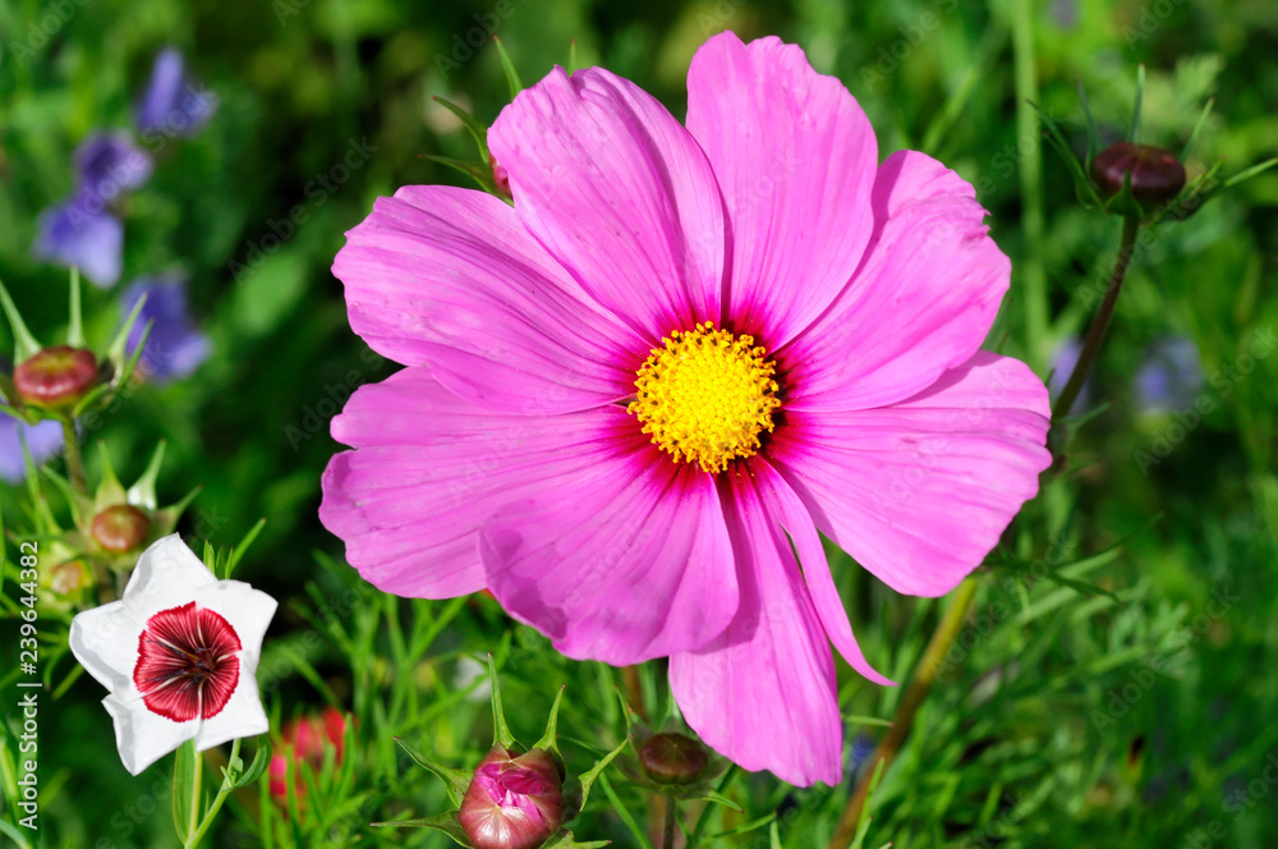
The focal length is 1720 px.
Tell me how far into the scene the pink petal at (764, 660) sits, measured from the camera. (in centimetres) roughly 18.1 cm
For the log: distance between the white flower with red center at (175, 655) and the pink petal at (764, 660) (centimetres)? roughly 6.3 cm
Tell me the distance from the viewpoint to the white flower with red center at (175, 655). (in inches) roughly 7.3 in
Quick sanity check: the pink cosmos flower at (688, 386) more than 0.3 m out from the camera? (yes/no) no
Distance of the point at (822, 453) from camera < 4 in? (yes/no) no
